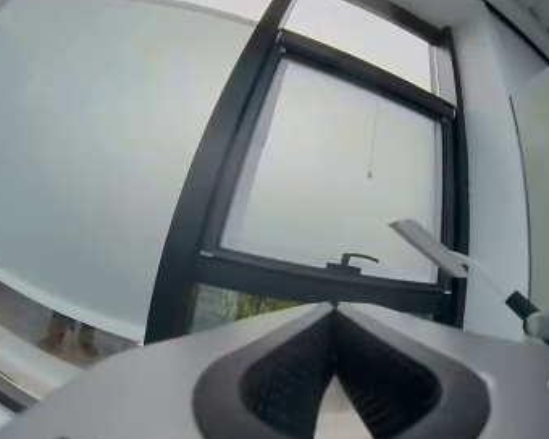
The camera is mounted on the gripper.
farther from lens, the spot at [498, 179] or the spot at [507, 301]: spot at [498, 179]
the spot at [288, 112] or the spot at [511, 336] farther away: spot at [288, 112]
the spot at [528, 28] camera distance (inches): 27.6
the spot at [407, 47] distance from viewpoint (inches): 38.5
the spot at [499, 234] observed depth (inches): 22.9
